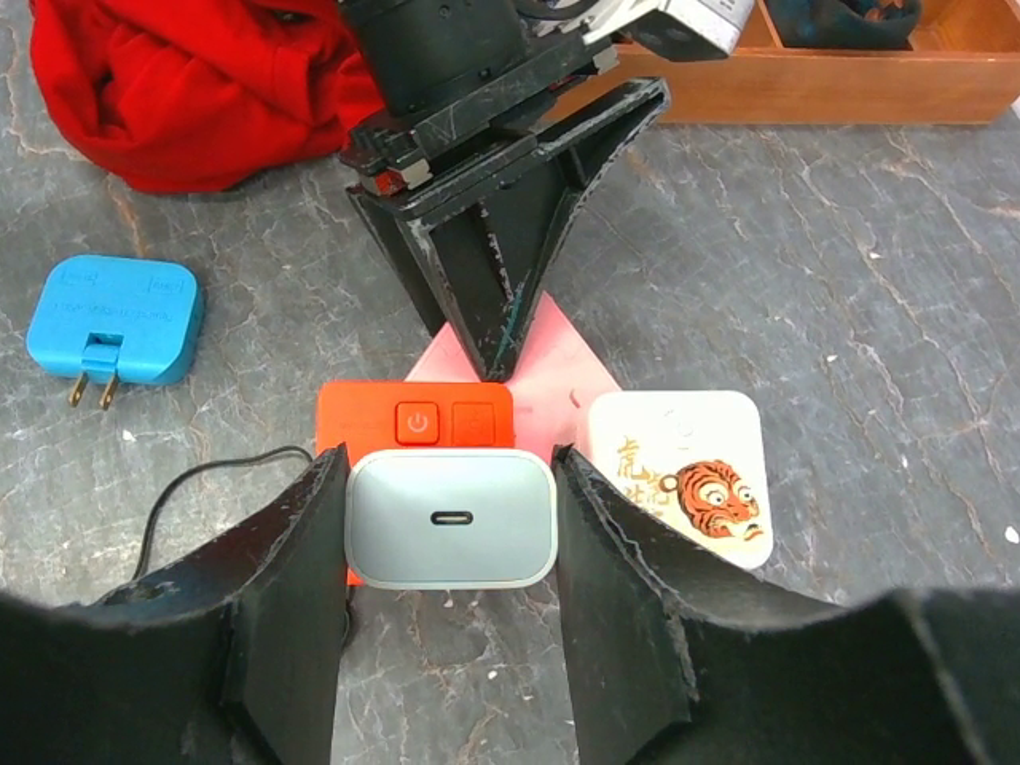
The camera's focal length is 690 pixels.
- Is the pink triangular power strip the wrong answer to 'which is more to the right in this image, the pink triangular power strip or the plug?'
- no
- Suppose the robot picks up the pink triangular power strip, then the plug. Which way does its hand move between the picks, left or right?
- left
